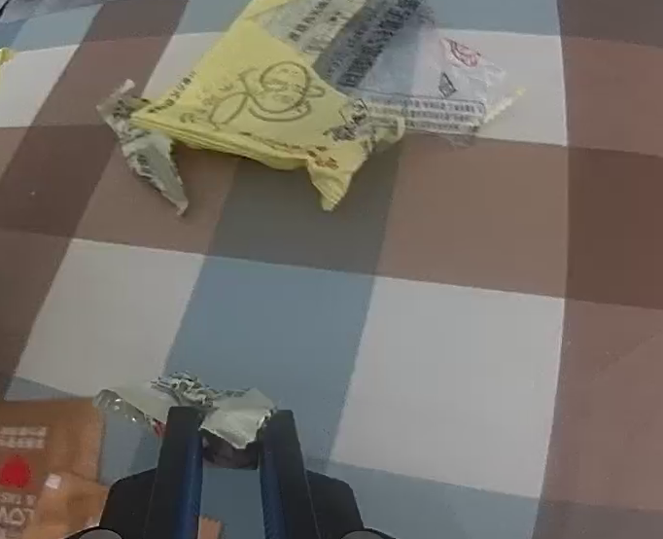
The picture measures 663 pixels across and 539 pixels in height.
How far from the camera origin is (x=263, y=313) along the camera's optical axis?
7.98 inches

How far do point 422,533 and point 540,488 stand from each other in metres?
0.036

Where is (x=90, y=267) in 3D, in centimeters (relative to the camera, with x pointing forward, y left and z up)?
(22.6, 9.6, 0.1)

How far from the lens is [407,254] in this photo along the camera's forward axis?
0.667 feet

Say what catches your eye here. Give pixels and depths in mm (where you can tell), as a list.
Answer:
- table (509, 277): 192 mm
- small crumpled green-silver wrapper (218, 394)
- brown sachet (23, 482): 179 mm

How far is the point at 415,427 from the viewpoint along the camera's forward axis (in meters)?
0.174

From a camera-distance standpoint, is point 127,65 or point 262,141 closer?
point 262,141

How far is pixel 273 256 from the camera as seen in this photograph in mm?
213

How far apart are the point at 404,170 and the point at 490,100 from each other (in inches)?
1.72

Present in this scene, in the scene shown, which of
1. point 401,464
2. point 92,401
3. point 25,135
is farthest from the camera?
point 25,135

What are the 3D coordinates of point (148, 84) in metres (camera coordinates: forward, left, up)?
(0.275, 0.088, 0.092)

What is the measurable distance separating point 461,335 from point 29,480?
0.153 metres

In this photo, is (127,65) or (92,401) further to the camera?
(127,65)

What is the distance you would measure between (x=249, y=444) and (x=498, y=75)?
16.6cm

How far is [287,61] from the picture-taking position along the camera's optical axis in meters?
0.250

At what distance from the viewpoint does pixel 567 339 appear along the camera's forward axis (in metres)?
0.177

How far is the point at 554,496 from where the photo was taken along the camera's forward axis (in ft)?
0.510

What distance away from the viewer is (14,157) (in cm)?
27.0
